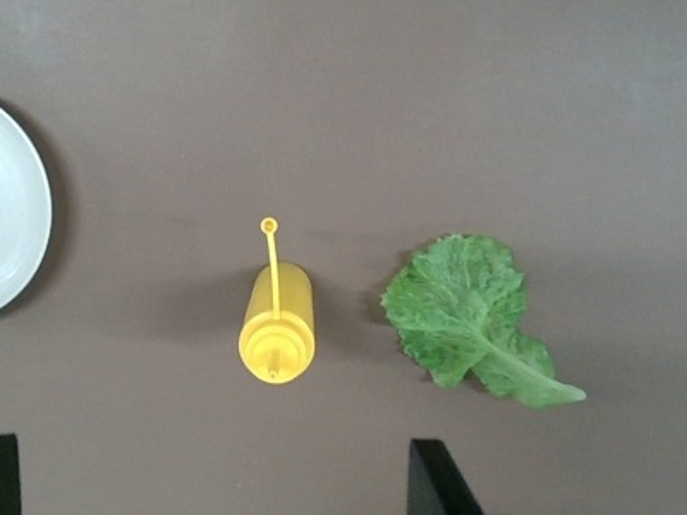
what depth is the lettuce leaf at Answer: 527 mm.
Is the yellow squeeze bottle inside 400 mm of the manipulator's finger tips? Answer: Yes.
Is the lettuce leaf to your left, gripper-wise? Answer: No.
